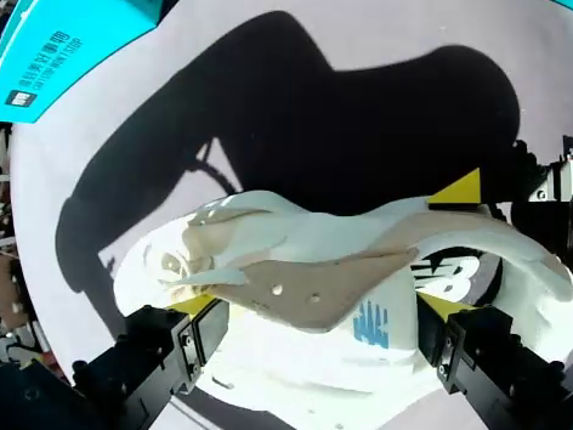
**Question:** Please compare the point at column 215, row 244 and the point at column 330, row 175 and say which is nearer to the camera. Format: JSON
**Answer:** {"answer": "point at column 215, row 244"}

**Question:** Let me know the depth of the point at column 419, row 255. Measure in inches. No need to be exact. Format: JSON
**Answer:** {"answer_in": 3}

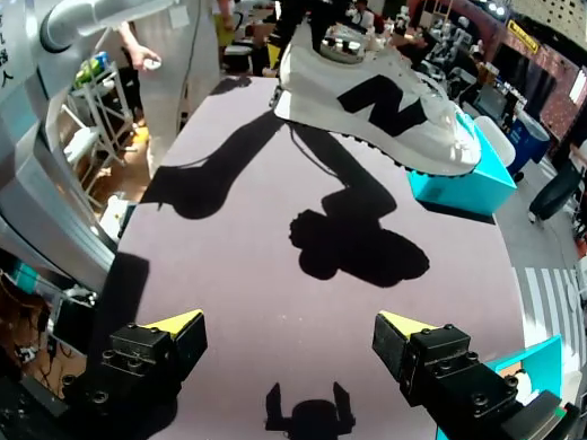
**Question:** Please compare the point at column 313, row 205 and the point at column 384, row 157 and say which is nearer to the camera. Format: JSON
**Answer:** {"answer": "point at column 313, row 205"}

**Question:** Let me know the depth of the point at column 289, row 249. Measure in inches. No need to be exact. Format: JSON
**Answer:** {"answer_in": 17}

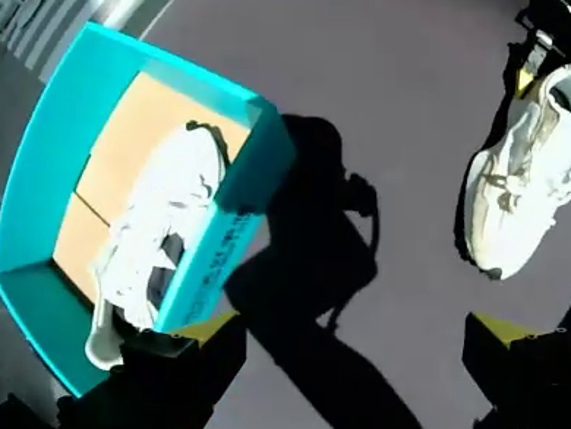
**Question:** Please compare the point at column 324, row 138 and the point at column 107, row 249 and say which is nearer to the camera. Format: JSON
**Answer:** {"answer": "point at column 107, row 249"}

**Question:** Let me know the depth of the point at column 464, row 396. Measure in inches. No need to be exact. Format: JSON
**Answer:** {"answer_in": 12}

